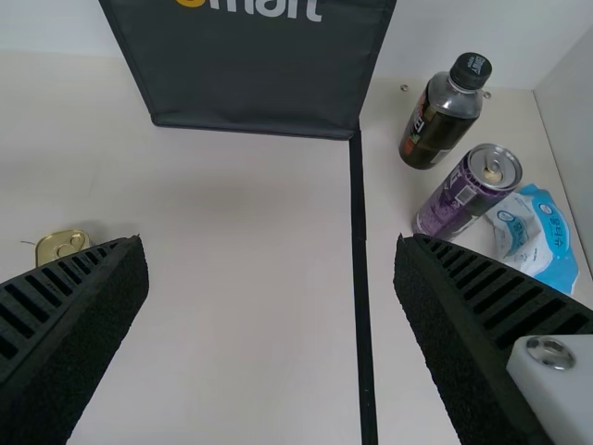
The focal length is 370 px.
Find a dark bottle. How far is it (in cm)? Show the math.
Pixel: (443, 115)
Edge pixels: (417, 168), (477, 54)
Size in the image = sqrt((477 - 417)**2 + (168 - 54)**2) = 129 px
True size ~ 16.3 cm
Distance = focal length * true size / size in the image = 370 * 16.3 / 129 = 46.8 cm
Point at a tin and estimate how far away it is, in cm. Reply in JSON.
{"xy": [61, 246], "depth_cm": 39.7}
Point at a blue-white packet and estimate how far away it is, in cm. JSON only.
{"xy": [532, 235], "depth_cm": 42.7}
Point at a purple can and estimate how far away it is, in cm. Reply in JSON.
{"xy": [462, 195], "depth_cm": 36.9}
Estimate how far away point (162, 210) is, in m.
0.47
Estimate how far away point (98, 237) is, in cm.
45.0
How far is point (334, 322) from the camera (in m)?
0.43
